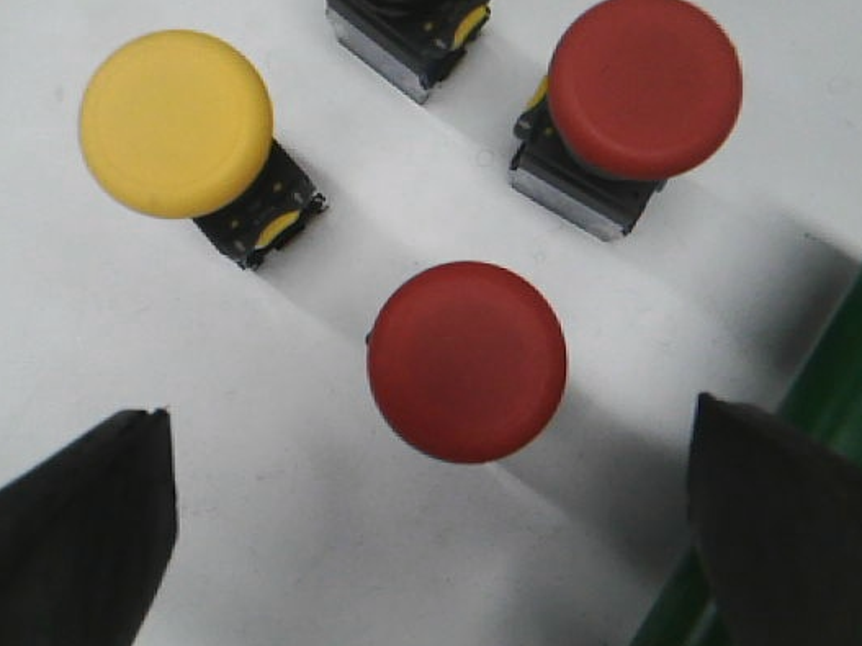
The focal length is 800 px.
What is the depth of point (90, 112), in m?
0.16
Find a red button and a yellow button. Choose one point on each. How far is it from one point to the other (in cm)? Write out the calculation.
Red button: at (466, 355), depth ≈ 15.3 cm
Yellow button: at (175, 115), depth ≈ 15.9 cm
Difference across the image ≈ 7.4 cm
Depth difference = 15.9 - 15.3 = 0.6 cm
Straight-line distance = sqrt(difference across the image^2 + depth difference^2) = sqrt(7.4^2 + 0.6^2) = 7.4 cm
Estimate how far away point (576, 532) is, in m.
0.22
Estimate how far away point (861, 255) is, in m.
0.23
